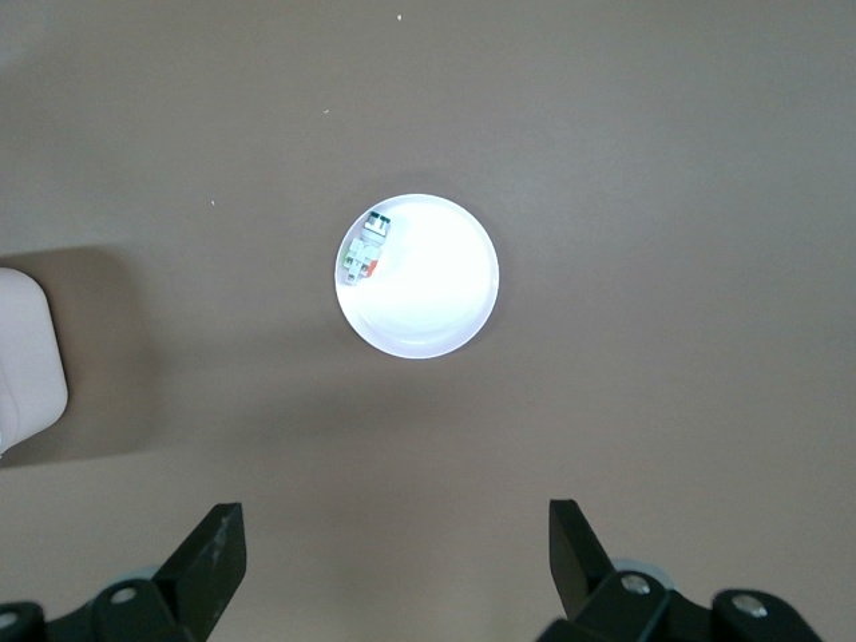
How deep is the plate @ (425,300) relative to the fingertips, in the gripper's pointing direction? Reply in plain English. The approach depth from the fingertips to the plate @ (425,300) is about 44.0 cm.
